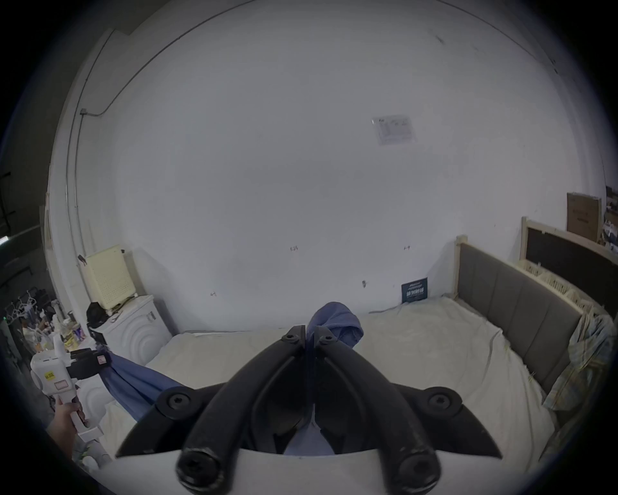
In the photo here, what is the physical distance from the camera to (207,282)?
1110 millimetres

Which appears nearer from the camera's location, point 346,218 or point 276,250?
point 346,218

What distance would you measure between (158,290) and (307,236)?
1403 millimetres

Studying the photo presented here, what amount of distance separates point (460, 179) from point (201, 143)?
1563 millimetres

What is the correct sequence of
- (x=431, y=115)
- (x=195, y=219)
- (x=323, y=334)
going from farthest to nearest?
1. (x=195, y=219)
2. (x=431, y=115)
3. (x=323, y=334)

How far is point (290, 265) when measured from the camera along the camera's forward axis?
1.01m

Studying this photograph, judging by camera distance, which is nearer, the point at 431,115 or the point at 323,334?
the point at 323,334

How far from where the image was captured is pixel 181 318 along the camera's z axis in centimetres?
125.2

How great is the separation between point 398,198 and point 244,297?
108.0 centimetres

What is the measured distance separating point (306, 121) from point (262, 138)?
0.25 m

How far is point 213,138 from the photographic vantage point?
0.87 m

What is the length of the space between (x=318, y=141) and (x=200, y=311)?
1402 mm

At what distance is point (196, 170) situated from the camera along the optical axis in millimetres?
927

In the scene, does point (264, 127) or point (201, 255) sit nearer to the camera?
point (264, 127)

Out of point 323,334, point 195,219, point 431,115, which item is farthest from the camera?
point 195,219

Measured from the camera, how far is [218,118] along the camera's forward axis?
0.83 metres

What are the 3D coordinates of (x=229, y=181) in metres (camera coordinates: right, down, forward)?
(-0.449, -0.371, 0.928)

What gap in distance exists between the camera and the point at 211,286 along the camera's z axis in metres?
1.11

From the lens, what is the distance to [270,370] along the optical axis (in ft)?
0.21

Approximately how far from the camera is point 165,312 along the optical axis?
1267 millimetres

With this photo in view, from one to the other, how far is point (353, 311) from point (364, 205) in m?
0.62

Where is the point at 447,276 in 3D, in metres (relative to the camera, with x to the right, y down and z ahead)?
(0.865, 0.178, 0.925)

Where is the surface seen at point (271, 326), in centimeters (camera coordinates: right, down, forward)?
(-24.9, 52.6, 113.1)
